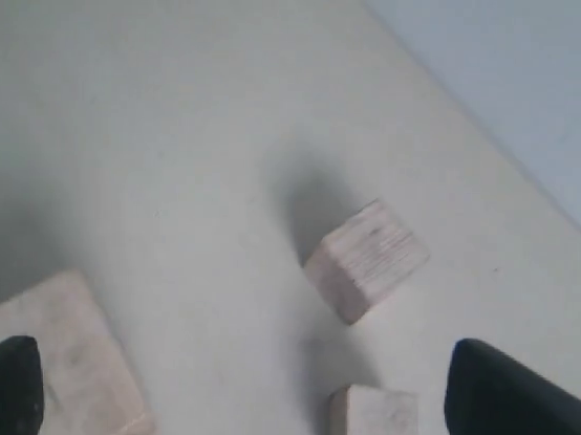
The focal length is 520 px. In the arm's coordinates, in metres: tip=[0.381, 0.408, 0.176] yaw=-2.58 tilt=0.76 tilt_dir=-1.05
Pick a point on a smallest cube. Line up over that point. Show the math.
Smallest cube: pixel (371, 425)
Going straight down, the gripper lands at: (222, 420)
Gap right in the picture ≈ 0.079 m
Gap up in the picture ≈ -0.002 m
Picture right, in the arm's axes = (cos(yaw), sin(yaw)) = (cos(-2.58), sin(-2.58)) = (-0.846, -0.533)
Picture up, in the arm's axes = (-sin(yaw), cos(yaw)) = (0.533, -0.846)
Move = gap right × picture right + gap up × picture up = 0.079 × (-0.846, -0.533) + (-0.002) × (0.533, -0.846) = (-0.068, -0.040) m
Target = tip + move = (0.381, 0.408) + (-0.068, -0.040) = (0.313, 0.368) m
Distance to move = √((-0.068)² + (-0.040)²) = 0.079 m
Lined up to begin with (within 0.02 m)? 0.079 ≥ 0.02, so no
